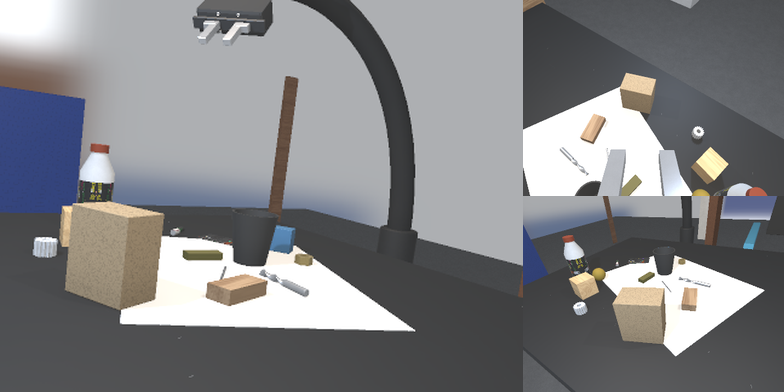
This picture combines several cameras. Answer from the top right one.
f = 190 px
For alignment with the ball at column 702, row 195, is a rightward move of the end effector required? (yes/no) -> yes
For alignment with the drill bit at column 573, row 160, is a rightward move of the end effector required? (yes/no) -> no
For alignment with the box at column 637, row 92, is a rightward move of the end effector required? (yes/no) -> no
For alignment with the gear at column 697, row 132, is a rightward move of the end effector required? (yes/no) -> yes
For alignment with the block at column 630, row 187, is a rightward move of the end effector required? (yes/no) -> no
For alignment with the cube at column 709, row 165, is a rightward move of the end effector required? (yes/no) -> yes
